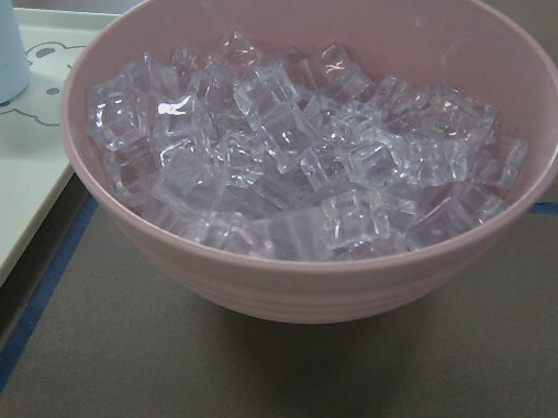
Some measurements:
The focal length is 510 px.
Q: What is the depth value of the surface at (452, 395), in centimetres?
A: 21.9 cm
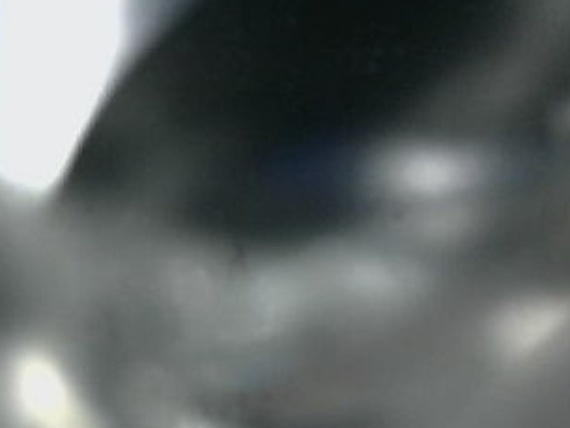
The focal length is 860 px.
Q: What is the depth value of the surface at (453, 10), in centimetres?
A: 14.6 cm
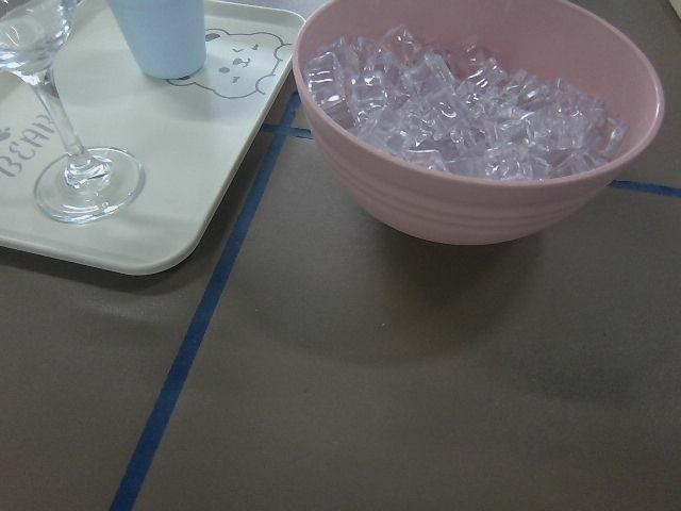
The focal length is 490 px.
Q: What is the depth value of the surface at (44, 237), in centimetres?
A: 30.9 cm
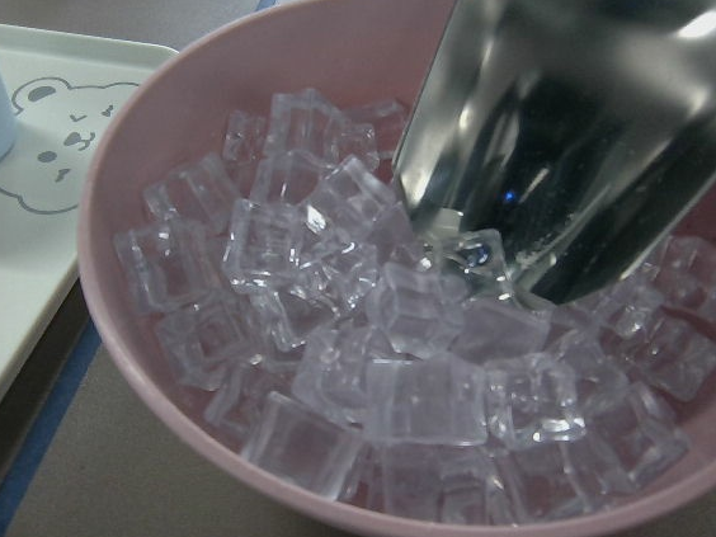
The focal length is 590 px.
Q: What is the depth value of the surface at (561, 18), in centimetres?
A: 17.1 cm
